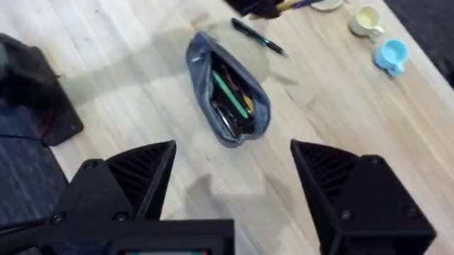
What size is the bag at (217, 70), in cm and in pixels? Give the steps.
True size ≈ 22.0 cm
Endpoints: (198, 33), (253, 138)
Size in pixels = √((253 - 198)² + (138 - 33)²) = 119 px
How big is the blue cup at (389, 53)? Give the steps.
True size ≈ 6.1 cm
Endpoints: (381, 45), (403, 67)
Size in pixels = √((403 - 381)² + (67 - 45)²) = 31 px
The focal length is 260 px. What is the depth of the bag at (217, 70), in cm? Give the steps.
Distance = focal length × true size / size in pixels = 260 × 22.0 / 119 = 48.1 cm
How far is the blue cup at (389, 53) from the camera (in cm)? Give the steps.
Distance = focal length × true size / size in pixels = 260 × 6.1 / 31 = 51.2 cm
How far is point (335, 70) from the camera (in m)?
0.555
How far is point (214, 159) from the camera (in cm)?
50.7
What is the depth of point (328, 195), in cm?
12.6
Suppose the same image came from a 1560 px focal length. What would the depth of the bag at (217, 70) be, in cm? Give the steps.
Distance = focal length × true size / size in pixels = 1560 × 22.0 / 119 = 288.4 cm
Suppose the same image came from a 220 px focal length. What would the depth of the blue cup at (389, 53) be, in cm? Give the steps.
Distance = focal length × true size / size in pixels = 220 × 6.1 / 31 = 43.3 cm
